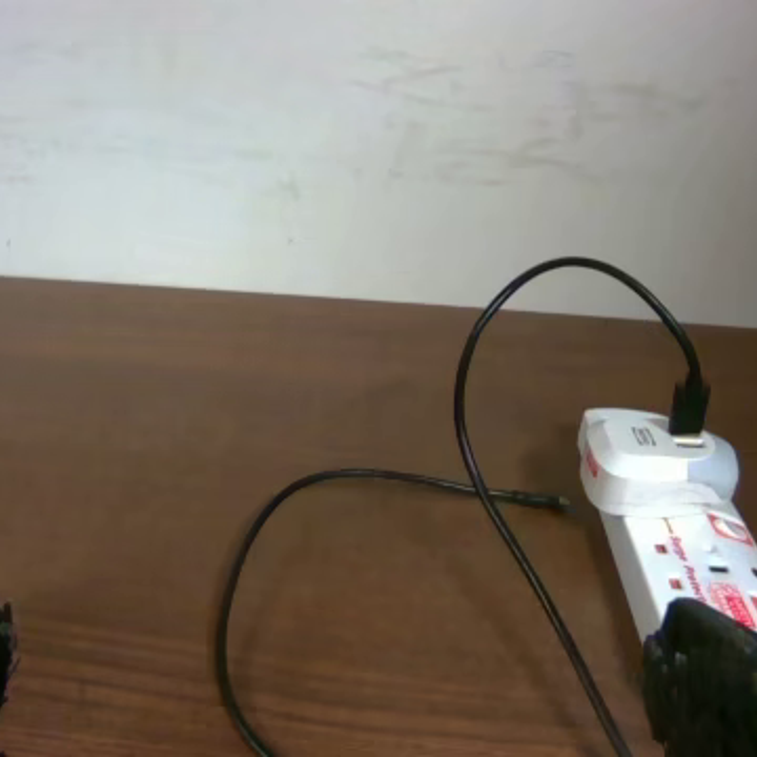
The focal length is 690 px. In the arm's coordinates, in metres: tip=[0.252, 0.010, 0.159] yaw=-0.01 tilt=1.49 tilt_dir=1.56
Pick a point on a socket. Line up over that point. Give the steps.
Socket: at (709, 568)
Spot straight below the gripper: below the image
Error right in the image: about 0.173 m
Error up in the image: about 0.163 m
Image right, in the arm's axes = (cos(yaw), sin(yaw)) = (cos(-0.01), sin(-0.01)) = (1.000, -0.010)
Image up, in the arm's axes = (-sin(yaw), cos(yaw)) = (0.010, 1.000)
Move = error right * image right + error up * image up = 0.173 * (1.000, -0.010) + 0.163 * (0.010, 1.000) = (0.175, 0.161) m
Target = tip + move = (0.252, 0.010) + (0.175, 0.161) = (0.427, 0.171) m
Length of the move = sqrt(0.175^2 + 0.161^2) = 0.238 m
Lined up before the move (within 0.02 m)? 0.238 >= 0.02, so no
